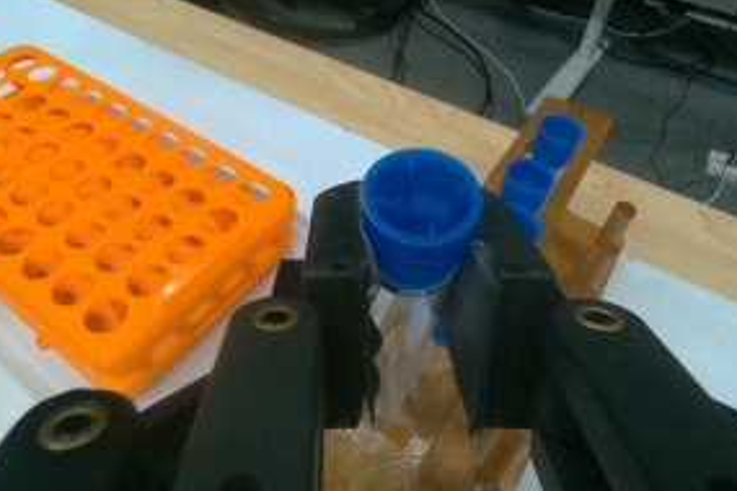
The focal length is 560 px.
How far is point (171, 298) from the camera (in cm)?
24.1
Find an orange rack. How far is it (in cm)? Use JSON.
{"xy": [117, 226], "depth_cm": 26.8}
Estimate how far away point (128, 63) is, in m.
0.452
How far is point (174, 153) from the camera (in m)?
0.305
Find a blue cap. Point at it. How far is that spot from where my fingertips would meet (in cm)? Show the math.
Where the fingertips would meet: at (392, 233), depth ≈ 11.2 cm
Blue cap: at (420, 189), depth ≈ 7.7 cm
Forward = object depth − fingertip depth = 7.7 − 11.2 = -3.5 cm
Right of the fingertips ≈ 0.1 cm
Down from the fingertips ≈ -0.8 cm
Distance = √(forward² + right² + down²) = √((-3.5)² + 0.1² + (-0.8)²) = 3.6 cm
